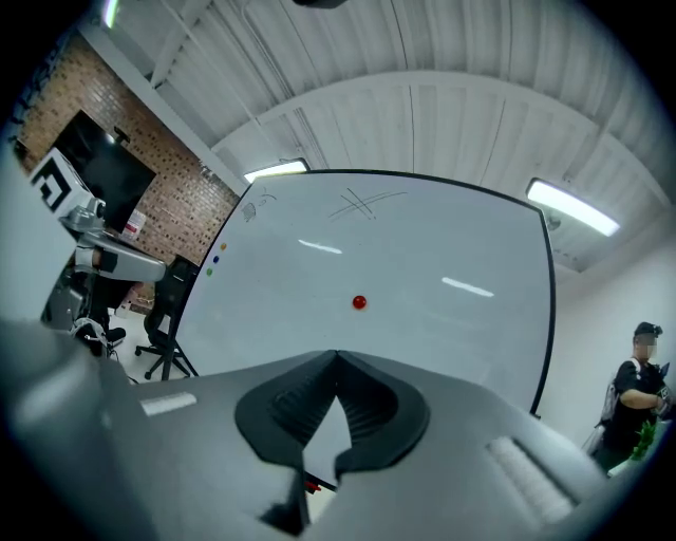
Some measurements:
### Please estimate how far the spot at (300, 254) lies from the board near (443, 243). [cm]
36.4 centimeters

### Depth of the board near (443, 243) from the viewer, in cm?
33.2 centimeters

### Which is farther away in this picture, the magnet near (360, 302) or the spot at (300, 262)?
The spot at (300, 262)

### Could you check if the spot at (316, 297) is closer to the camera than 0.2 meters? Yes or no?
No

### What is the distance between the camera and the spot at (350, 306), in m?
0.341 meters

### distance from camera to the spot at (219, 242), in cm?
58.7 centimeters

